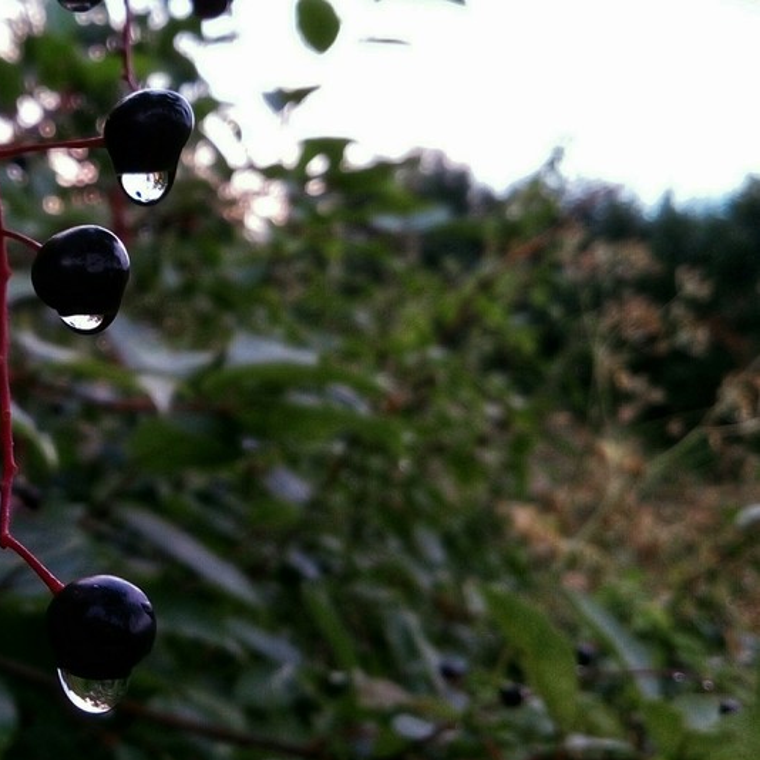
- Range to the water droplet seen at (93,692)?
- From where the picture was taken, the water droplet seen at (93,692) is about 5in away.
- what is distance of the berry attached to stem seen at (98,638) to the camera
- The depth at the berry attached to stem seen at (98,638) is 5in.
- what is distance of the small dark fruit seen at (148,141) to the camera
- The distance from the camera to the small dark fruit seen at (148,141) is 5in.
